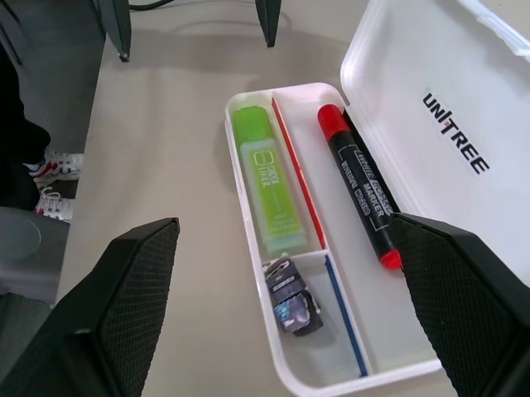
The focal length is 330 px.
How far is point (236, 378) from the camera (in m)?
0.147
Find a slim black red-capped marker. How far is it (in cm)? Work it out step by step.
Position in the image: (374, 208)
Edges: (349, 192), (377, 180)
Size in pixels = sqrt((377 - 349)**2 + (192 - 180)**2) = 30 px
True size ~ 1.7 cm
Distance from the camera = focal length * true size / size in pixels = 330 * 1.7 / 30 = 18.7 cm
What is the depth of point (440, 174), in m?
0.163
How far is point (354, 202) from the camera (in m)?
0.191
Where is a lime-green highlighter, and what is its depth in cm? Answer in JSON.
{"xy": [282, 231], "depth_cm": 17.3}
